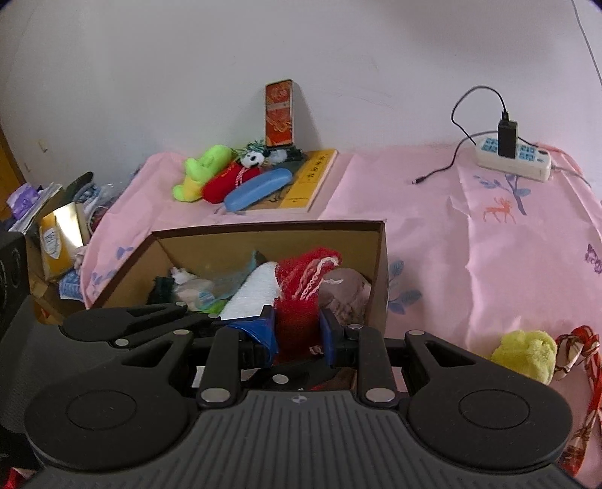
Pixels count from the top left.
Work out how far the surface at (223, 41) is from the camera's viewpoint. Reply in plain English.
Approximately 523 mm.
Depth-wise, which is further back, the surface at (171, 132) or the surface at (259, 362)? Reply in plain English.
My answer is the surface at (171, 132).
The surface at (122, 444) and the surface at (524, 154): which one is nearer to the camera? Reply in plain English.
The surface at (122, 444) is closer to the camera.
